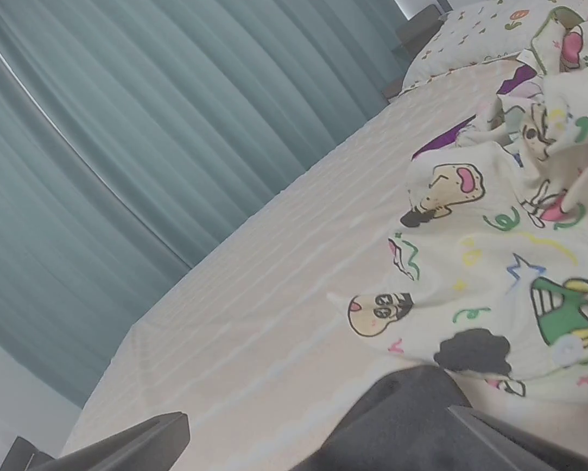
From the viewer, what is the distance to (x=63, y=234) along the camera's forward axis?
132.1cm

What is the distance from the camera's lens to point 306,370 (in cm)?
21.6

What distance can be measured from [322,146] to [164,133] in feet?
2.504

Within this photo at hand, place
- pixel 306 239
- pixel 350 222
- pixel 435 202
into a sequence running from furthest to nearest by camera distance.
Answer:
pixel 306 239
pixel 350 222
pixel 435 202

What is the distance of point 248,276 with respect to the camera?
519 mm

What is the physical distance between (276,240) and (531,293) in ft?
1.638

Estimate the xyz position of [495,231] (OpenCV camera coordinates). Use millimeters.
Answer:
(109, -5, 133)

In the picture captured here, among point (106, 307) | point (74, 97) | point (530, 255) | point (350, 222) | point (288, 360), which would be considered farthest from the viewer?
point (106, 307)

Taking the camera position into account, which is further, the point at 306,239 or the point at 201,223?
the point at 201,223

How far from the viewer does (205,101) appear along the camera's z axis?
124.7cm

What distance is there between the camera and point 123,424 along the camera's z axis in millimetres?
376

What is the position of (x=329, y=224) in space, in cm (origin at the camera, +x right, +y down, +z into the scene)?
(5.5, -1.7, 44.2)

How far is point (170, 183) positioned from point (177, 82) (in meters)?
0.480

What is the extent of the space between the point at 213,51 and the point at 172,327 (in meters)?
1.209

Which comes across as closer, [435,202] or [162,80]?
[435,202]

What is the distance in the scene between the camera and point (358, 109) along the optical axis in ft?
4.407

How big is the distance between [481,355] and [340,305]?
0.093 m

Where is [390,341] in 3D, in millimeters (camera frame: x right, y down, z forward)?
(58, 62, 154)

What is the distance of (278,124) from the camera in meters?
1.319

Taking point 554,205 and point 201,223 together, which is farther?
point 201,223

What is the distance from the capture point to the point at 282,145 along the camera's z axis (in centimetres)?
135.0

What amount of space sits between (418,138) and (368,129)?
1.386 ft

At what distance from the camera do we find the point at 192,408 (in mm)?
282
